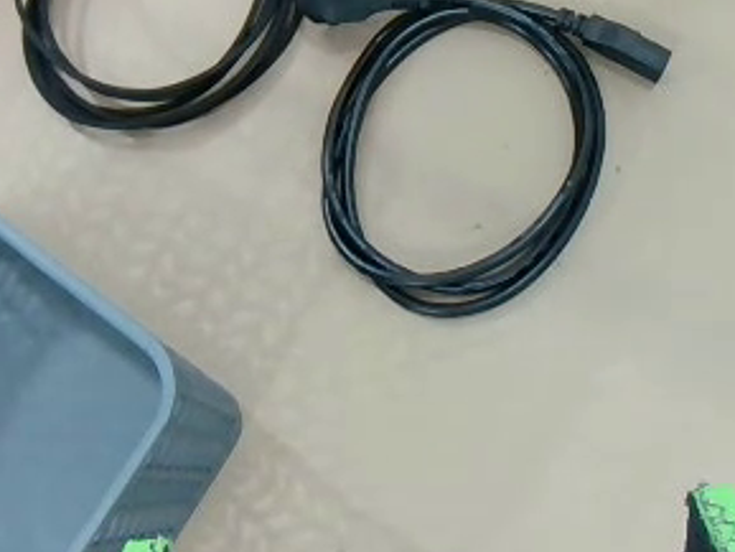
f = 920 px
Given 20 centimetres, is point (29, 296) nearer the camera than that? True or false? False
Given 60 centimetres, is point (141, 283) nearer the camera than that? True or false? True
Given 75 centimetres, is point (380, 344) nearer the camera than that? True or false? True
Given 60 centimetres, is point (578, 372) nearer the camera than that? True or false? True
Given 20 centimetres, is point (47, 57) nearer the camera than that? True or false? False
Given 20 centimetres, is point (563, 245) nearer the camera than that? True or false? False
